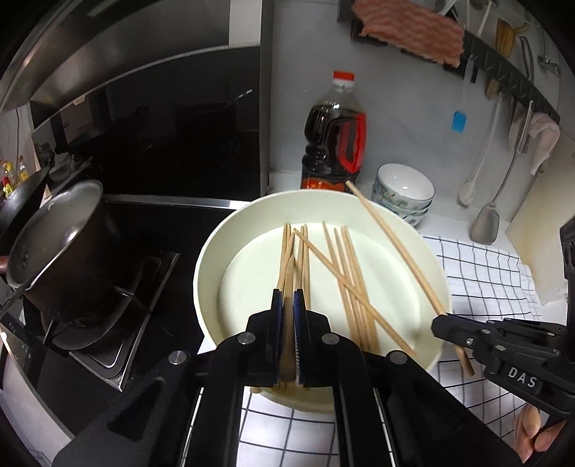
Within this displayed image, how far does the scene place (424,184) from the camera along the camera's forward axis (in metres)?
0.346

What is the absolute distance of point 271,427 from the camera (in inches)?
6.39

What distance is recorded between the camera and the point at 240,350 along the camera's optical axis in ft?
0.234

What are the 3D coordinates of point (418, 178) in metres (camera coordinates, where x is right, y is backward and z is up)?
(0.251, -0.358, 0.118)

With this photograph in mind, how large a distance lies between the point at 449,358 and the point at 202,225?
1.485 feet

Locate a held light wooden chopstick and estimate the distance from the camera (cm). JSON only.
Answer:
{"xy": [285, 259], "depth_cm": 29.2}

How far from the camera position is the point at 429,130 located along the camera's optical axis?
0.330 meters

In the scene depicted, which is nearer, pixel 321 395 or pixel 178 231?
pixel 321 395

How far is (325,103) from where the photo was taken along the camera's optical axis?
0.272 m

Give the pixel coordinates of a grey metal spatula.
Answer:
(487, 225)

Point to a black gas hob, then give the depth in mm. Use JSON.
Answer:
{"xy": [119, 345], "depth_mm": 200}

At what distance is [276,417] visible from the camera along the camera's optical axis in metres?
0.171

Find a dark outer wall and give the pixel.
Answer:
(84, 269)

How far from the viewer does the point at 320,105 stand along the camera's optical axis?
0.276 meters

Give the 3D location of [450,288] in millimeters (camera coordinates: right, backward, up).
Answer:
(279, -296, -83)

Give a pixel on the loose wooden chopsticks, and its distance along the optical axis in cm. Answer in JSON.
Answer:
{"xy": [350, 284], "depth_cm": 27.0}

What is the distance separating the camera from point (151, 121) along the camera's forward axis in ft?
0.991

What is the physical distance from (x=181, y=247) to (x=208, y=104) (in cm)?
23.7

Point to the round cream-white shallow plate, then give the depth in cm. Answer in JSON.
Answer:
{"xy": [216, 259], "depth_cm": 25.2}

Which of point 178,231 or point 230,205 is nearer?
point 178,231

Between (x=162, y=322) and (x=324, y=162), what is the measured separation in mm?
327

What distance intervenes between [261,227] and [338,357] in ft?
0.866

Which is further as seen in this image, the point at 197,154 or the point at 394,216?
the point at 197,154
